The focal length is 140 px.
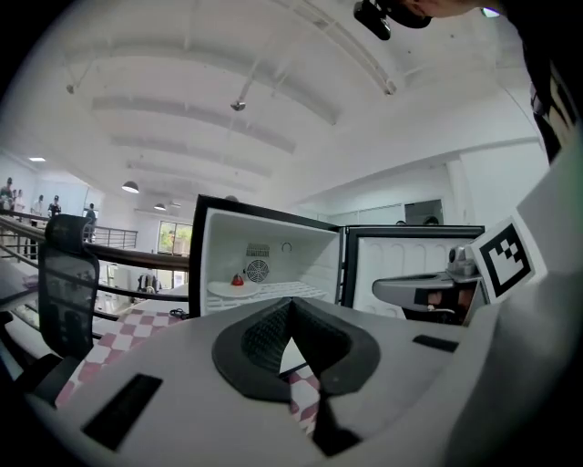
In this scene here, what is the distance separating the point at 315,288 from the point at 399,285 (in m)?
0.355

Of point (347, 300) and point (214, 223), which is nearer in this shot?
point (214, 223)

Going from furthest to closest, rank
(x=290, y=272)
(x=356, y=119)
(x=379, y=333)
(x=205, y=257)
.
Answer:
(x=356, y=119) > (x=290, y=272) > (x=205, y=257) > (x=379, y=333)

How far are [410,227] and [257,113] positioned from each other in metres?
3.154

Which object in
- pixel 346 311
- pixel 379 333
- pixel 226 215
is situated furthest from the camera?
pixel 226 215

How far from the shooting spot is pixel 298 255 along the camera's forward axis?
0.559 m

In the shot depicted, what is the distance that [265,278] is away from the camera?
0.488 meters

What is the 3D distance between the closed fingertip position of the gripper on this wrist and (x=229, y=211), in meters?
0.204

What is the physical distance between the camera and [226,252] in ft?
1.382

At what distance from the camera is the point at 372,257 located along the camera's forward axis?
1.155 feet

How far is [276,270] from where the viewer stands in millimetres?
518

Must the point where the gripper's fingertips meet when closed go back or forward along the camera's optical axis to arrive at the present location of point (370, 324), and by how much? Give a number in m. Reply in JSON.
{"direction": "back", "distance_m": 0.053}

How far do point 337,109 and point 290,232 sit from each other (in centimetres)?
293.8

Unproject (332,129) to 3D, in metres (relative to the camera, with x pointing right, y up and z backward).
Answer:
(0.857, 2.143, -2.410)

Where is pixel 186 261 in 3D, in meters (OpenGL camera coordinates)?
(-0.571, -0.161, -0.638)

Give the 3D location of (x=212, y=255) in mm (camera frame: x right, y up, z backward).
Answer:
(-246, -76, -396)

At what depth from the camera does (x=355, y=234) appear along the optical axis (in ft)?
1.243

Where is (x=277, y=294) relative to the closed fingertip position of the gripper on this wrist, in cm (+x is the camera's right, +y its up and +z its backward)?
(-4.7, -12.9, -27.1)

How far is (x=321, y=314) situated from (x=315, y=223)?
0.300m

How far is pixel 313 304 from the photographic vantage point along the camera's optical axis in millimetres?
96

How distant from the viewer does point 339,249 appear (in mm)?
414

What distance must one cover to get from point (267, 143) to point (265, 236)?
3.266 meters

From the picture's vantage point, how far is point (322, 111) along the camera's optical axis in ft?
6.725

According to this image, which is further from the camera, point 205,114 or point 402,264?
point 205,114

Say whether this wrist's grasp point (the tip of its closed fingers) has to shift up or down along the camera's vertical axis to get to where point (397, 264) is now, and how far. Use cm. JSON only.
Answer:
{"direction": "down", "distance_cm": 3.3}

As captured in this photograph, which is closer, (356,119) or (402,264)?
(402,264)

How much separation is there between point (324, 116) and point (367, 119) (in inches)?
30.97
